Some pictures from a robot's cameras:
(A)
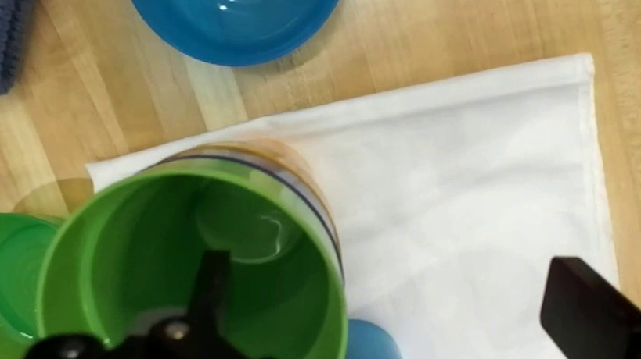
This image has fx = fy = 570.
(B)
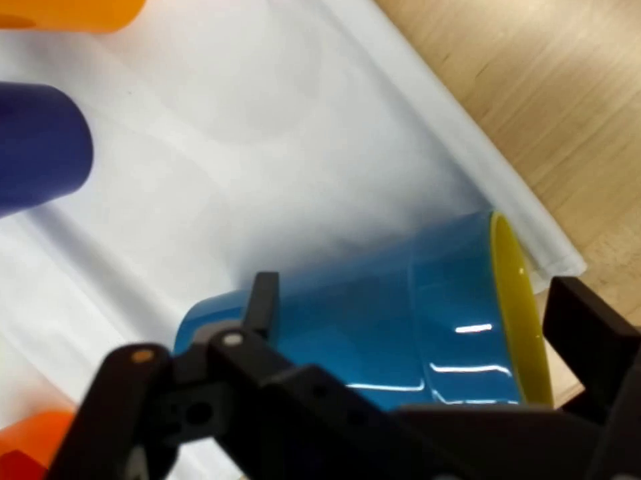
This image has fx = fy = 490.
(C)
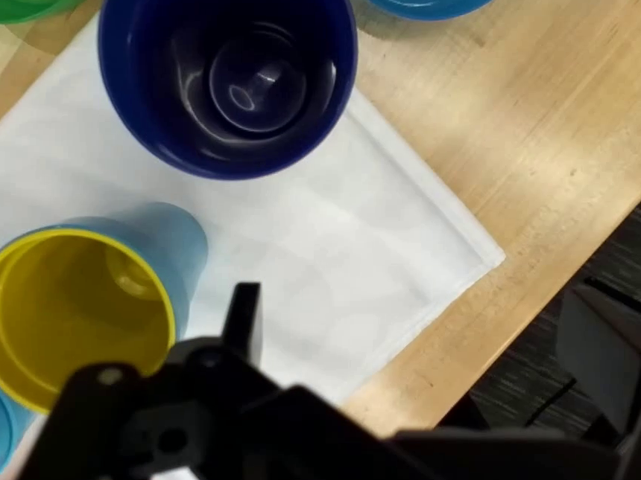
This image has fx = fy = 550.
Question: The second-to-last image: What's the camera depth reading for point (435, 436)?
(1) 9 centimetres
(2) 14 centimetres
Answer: 1

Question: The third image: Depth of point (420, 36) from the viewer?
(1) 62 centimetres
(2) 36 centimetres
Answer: 2

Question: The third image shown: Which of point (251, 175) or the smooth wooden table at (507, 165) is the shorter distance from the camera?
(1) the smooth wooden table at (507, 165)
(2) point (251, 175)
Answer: 2

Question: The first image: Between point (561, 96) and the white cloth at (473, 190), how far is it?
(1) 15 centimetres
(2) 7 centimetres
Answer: 2

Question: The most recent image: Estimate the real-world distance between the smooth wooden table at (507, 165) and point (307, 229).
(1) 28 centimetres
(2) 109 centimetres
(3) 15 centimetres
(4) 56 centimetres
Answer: 3

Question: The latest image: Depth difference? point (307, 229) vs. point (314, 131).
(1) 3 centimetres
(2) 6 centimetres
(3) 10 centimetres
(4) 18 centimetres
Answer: 4

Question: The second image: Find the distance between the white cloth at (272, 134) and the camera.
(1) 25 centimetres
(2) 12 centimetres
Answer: 1

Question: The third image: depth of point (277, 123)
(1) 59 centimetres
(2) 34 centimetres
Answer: 2

